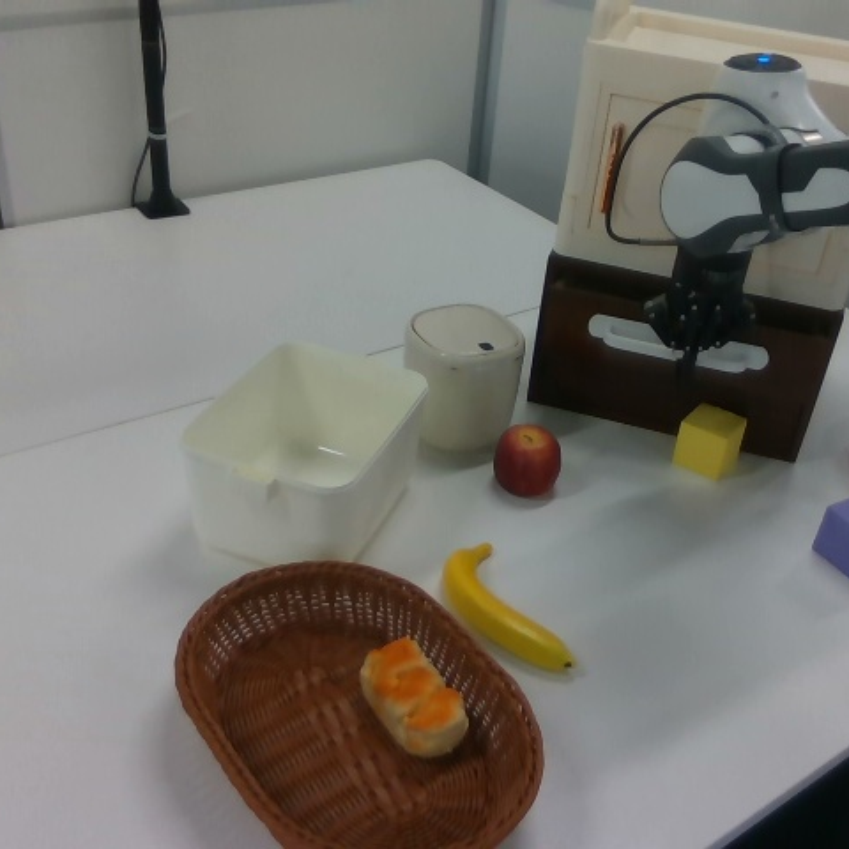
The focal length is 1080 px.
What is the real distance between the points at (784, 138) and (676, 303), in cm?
24.9
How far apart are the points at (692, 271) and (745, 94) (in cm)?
19.3
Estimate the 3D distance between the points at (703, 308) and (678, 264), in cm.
6.2
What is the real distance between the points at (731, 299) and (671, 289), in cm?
6.6
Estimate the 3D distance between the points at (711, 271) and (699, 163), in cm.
20.2
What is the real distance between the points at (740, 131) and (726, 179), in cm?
13.0
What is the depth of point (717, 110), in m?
0.987
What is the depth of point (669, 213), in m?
0.935
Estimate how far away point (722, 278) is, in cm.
108.8
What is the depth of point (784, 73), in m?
0.952
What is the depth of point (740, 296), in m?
1.136
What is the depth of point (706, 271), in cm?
108.6
